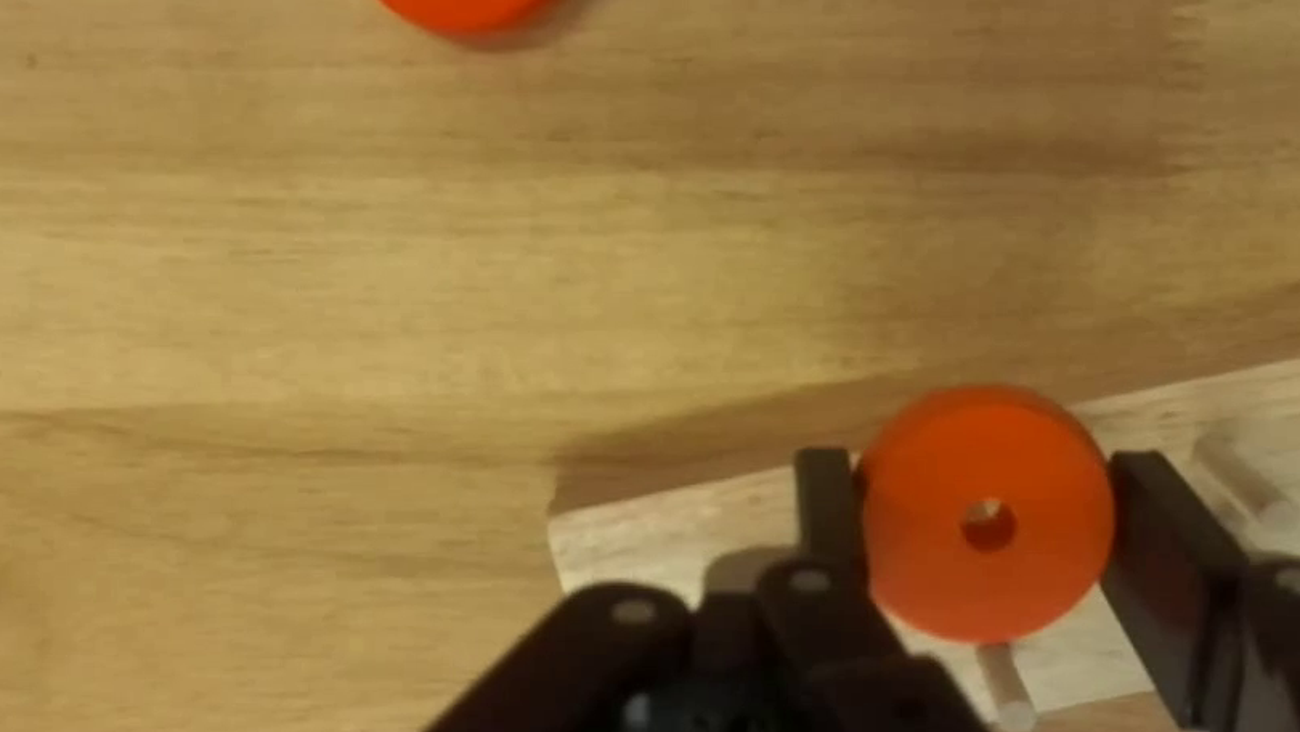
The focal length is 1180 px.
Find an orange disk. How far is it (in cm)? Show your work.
Location: (986, 479)
Edges: (979, 387), (998, 641)
Size in pixels = sqrt((998 - 979)^2 + (641 - 387)^2) = 255 px
Actual size ≈ 3.5 cm
Distance = focal length * actual size / size in pixels = 1180 * 3.5 / 255 = 16.2 cm
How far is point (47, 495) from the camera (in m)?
0.20
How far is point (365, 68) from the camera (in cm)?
18.0
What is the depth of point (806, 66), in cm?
18.0
